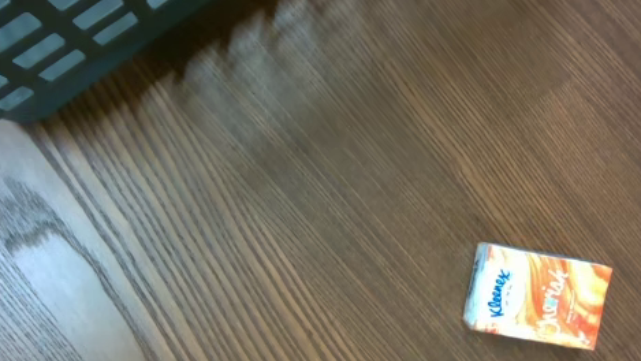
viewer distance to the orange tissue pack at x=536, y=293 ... 10.1 in
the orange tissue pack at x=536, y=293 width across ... 2.0 in
